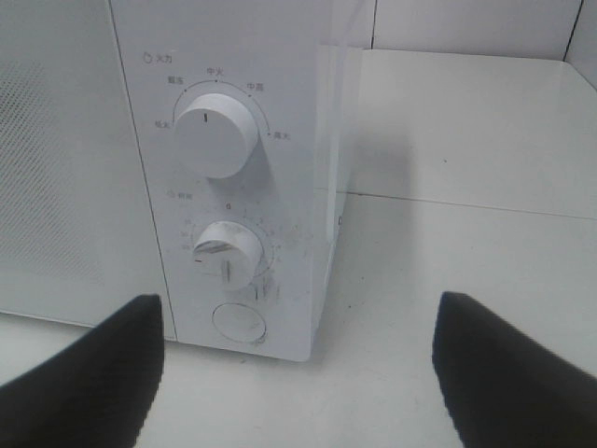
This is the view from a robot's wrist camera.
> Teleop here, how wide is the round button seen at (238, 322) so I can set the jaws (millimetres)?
Maybe 36 millimeters.
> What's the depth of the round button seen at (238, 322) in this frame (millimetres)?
It's roughly 303 millimeters from the lens.
